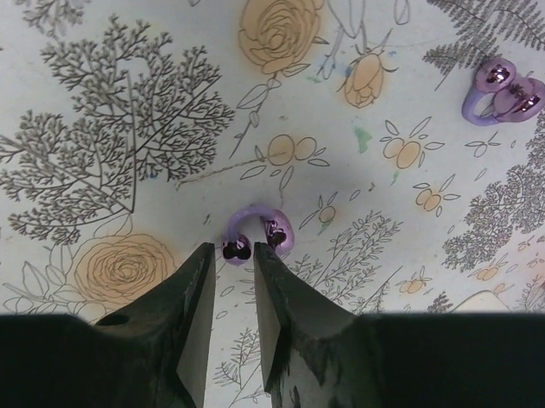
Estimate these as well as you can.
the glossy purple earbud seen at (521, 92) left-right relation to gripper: Right
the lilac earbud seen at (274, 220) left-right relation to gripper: Right
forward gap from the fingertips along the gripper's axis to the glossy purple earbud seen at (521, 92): 5 cm
